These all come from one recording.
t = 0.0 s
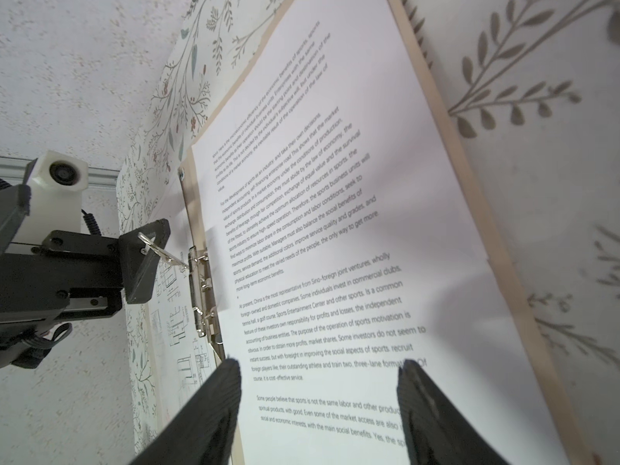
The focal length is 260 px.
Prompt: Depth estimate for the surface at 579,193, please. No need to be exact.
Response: 75 mm.

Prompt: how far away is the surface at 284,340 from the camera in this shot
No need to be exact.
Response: 178 mm.

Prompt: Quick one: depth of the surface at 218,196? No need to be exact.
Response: 235 mm.

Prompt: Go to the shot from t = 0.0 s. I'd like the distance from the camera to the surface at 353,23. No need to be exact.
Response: 129 mm.

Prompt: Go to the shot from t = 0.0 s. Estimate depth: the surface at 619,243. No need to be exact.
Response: 70 mm.

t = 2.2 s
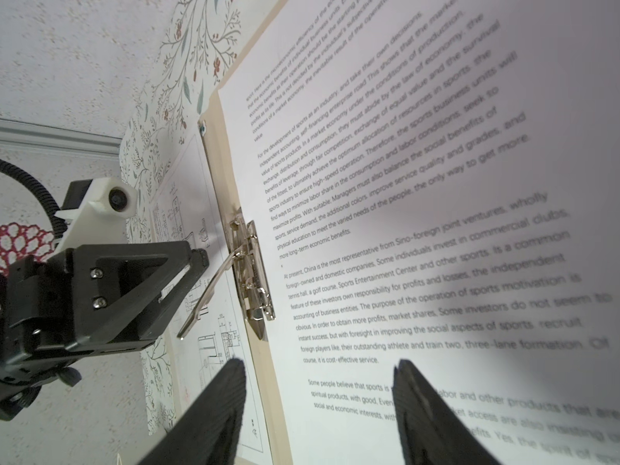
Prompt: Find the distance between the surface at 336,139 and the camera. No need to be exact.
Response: 143 mm.

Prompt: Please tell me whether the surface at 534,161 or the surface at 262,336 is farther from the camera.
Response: The surface at 262,336.

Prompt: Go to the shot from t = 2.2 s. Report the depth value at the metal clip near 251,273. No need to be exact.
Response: 205 mm.

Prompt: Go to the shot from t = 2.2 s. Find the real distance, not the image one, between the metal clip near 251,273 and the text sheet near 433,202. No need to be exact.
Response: 143 mm.

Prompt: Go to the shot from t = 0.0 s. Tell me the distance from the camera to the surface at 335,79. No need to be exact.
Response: 139 mm.

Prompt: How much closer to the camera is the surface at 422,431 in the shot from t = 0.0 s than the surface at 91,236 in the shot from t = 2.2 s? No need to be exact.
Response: 156 mm.

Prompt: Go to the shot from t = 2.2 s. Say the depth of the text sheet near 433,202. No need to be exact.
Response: 108 mm.

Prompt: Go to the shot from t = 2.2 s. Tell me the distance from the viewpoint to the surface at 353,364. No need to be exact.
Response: 144 mm.

